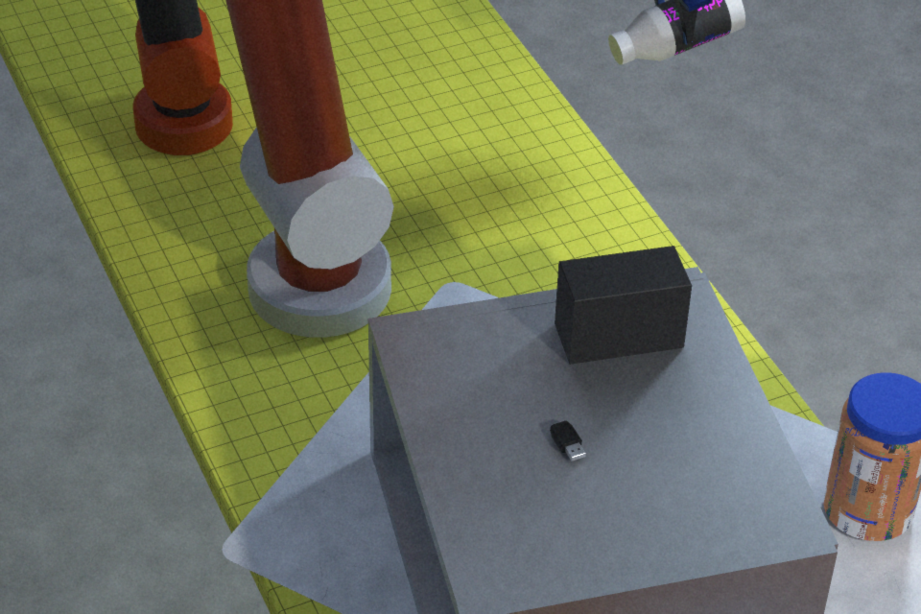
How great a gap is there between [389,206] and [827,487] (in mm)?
456

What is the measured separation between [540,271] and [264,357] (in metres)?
0.28

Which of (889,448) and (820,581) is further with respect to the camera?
(889,448)

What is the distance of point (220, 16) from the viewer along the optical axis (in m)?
2.26

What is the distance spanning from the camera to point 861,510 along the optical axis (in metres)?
1.70

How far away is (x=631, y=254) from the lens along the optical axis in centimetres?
164.1

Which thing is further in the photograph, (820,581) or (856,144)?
(856,144)

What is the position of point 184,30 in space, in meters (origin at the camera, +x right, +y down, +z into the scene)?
(-0.269, -0.270, 2.007)

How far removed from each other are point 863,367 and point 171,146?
144.7 centimetres

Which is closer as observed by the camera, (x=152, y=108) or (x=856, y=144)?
(x=152, y=108)

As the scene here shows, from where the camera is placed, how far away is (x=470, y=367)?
64.73 inches

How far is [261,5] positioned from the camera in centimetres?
165.5

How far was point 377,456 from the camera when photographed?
177.1cm

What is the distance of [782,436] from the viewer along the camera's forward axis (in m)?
1.60

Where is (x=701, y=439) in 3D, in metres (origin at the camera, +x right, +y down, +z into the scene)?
(0.187, 0.103, 1.592)

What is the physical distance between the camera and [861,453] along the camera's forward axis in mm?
1662

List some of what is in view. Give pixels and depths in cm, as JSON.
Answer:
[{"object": "bottle", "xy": [667, 31], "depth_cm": 190.9}, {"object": "box", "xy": [622, 304], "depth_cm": 161.4}]

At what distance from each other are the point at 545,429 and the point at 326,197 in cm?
32.8
